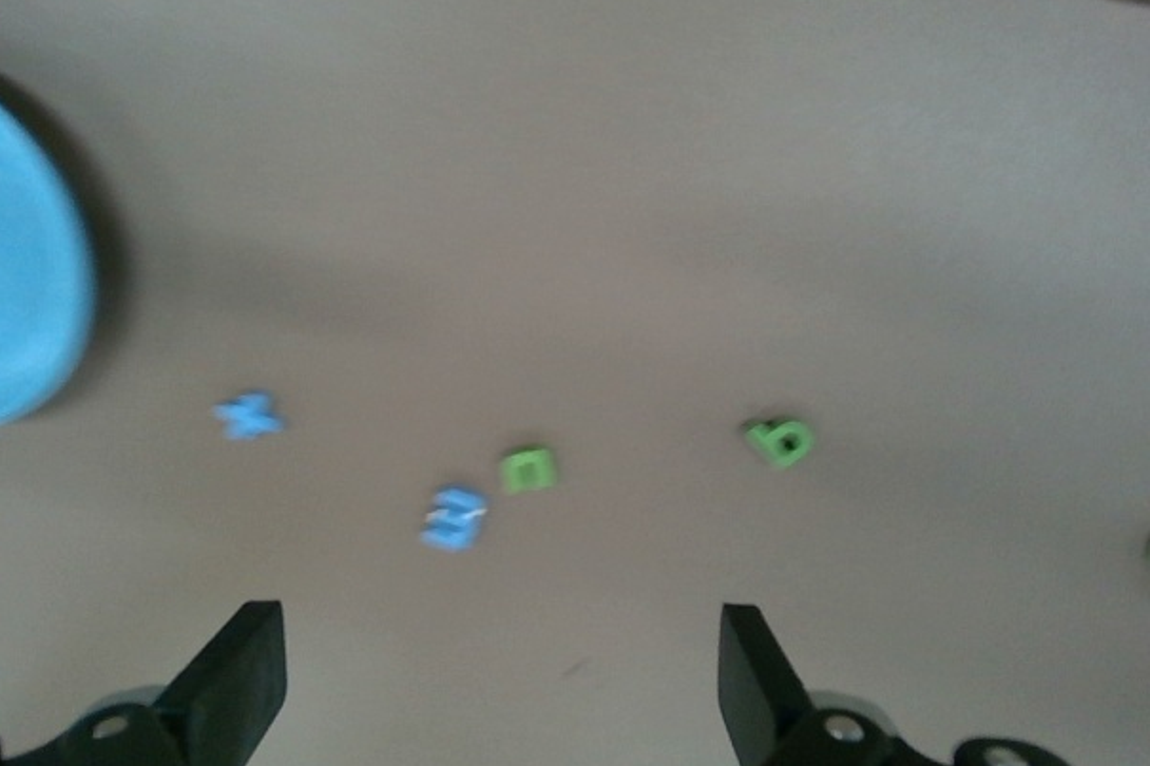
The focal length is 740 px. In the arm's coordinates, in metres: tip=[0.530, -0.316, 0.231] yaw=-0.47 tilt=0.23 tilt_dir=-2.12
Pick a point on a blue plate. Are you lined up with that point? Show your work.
Blue plate: pixel (12, 246)
Where the gripper would land: (535, 344)
Error right in the picture ≈ -0.267 m
Error up in the picture ≈ 0.056 m
Picture right, in the arm's axes = (cos(yaw), sin(yaw)) = (cos(-0.47), sin(-0.47)) = (0.892, -0.453)
Picture up, in the arm's axes = (-sin(yaw), cos(yaw)) = (0.453, 0.892)
Move = error right × picture right + error up × picture up = -0.267 × (0.892, -0.453) + 0.056 × (0.453, 0.892) = (-0.213, 0.171) m
Goal = tip + move = (0.530, -0.316) + (-0.213, 0.171) = (0.317, -0.145) m
Length of the move = √((-0.213)² + 0.171²) = 0.273 m
Lined up (within 0.02 m)? 0.273 ≥ 0.02, so no
